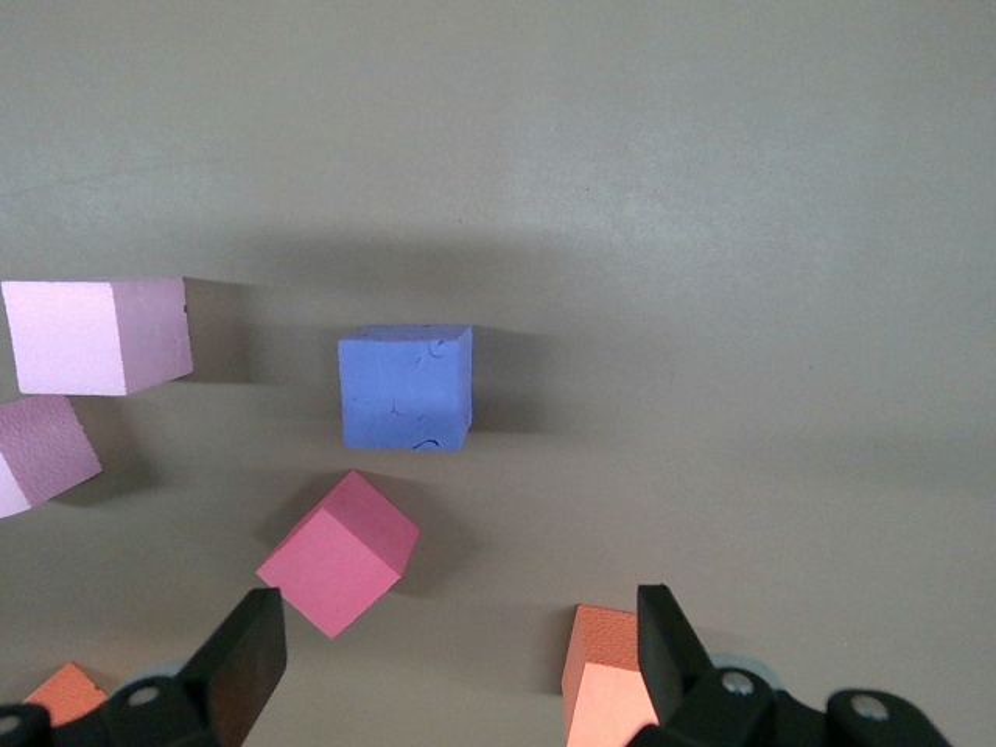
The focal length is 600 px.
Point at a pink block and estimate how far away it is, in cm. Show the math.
Position in the image: (347, 551)
Edge pixels: (294, 605), (393, 506)
Span in the image = √((393 − 294)² + (605 − 506)²) = 140 px
True span ≈ 7.9 cm
Depth = focal length × true span / span in the image = 600 × 7.9 / 140 = 33.9 cm
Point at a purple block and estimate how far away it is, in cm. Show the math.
Position in the image: (47, 452)
Edge pixels: (14, 402), (52, 497)
Span in the image = √((52 − 14)² + (497 − 402)²) = 102 px
True span ≈ 6.0 cm
Depth = focal length × true span / span in the image = 600 × 6.0 / 102 = 35.3 cm
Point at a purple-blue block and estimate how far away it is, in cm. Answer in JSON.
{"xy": [406, 374], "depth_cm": 30.8}
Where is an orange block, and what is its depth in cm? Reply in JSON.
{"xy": [607, 701], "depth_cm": 34.4}
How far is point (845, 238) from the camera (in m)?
0.339
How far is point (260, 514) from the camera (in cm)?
39.4
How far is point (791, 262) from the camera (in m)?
0.343
